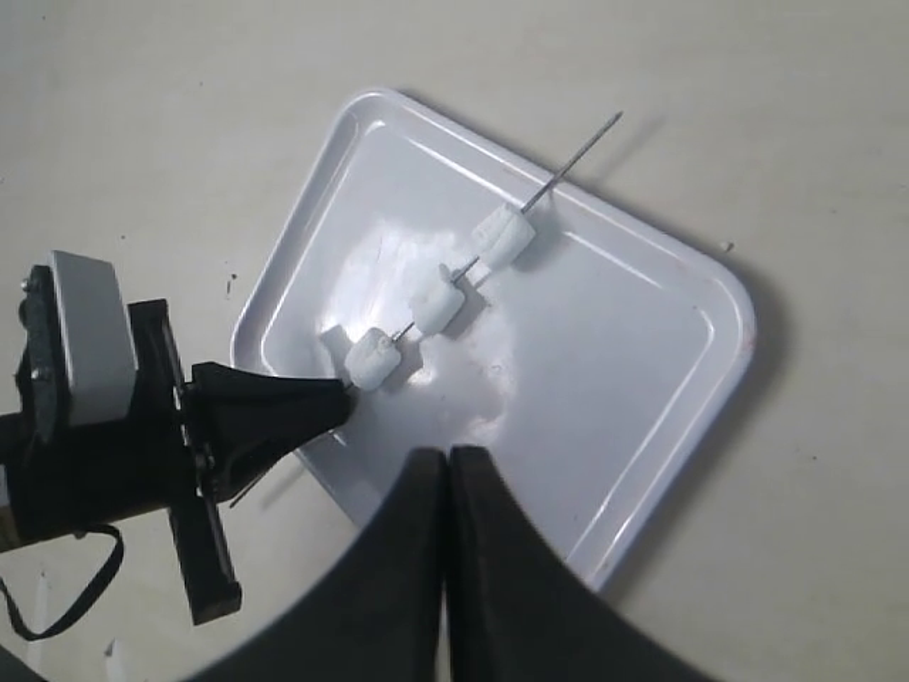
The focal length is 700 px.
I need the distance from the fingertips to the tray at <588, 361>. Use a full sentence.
The straight-line distance between the gripper tips and the tray at <588, 361> is 18.9 cm.
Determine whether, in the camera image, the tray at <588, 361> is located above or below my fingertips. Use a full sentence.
The tray at <588, 361> appears above the fingertips in the camera image.
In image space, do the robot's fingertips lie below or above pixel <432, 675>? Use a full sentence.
The robot's fingertips appear above pixel <432, 675> in the image.
